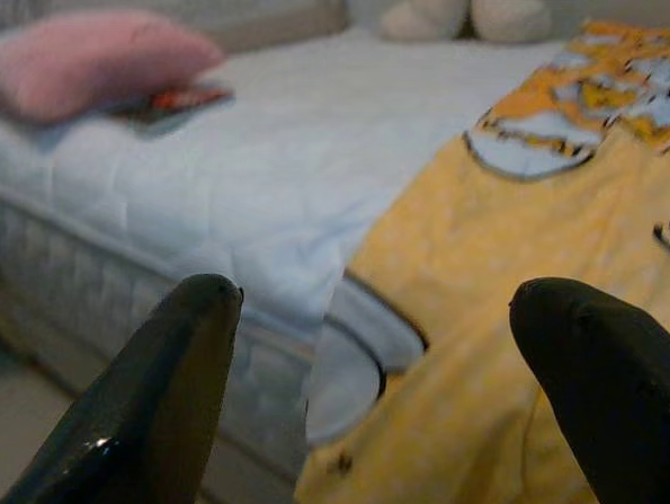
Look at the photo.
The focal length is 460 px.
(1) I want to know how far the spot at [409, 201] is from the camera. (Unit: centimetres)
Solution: Approximately 42.8 cm
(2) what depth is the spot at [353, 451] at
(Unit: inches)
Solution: Approximately 13.0 in
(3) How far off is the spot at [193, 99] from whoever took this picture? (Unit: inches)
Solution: Approximately 31.6 in
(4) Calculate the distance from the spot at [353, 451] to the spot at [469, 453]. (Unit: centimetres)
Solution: Approximately 8.9 cm
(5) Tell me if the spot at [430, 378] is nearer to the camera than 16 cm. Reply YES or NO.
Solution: NO
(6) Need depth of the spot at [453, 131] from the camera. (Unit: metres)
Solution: Approximately 0.615 m
